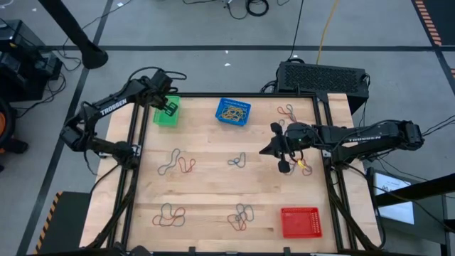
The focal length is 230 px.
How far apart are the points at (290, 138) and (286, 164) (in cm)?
9.5
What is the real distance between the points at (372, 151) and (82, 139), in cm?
95.6
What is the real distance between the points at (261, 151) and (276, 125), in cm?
11.6
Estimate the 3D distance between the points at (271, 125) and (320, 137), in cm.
17.9
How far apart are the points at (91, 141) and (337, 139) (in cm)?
78.1
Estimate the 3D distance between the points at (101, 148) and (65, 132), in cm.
14.0
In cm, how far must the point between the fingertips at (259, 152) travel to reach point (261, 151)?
1.7
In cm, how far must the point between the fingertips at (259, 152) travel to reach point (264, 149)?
3.1
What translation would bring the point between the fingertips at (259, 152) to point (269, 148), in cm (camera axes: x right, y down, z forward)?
3.5, -1.9, -2.5
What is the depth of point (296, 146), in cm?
79.5
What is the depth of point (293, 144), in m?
0.798
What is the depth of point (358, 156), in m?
0.858
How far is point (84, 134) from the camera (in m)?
0.661
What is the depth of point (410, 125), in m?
0.704
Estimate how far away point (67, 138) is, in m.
0.663
